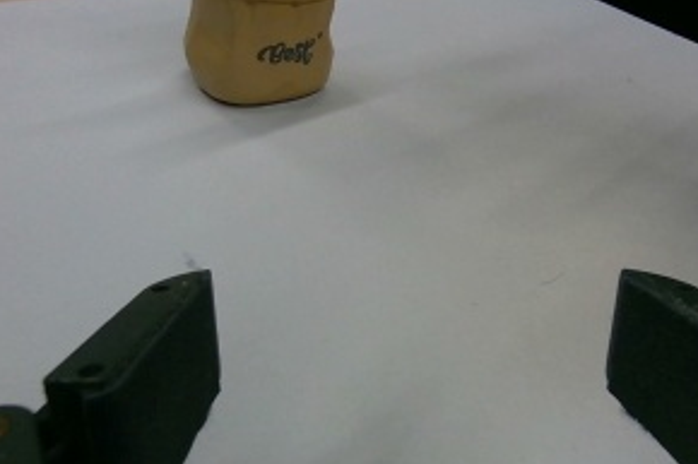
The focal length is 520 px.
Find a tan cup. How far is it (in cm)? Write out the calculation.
Pixel: (258, 32)
Edges: (186, 39), (330, 39)
Apparent span = 330 - 186 = 144 px
Actual span ≈ 7.8 cm
Distance from the camera = focal length * actual span / apparent span = 520 * 7.8 / 144 = 28.2 cm
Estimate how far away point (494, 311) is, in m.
0.218
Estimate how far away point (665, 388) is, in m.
0.085
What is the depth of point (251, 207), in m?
0.238
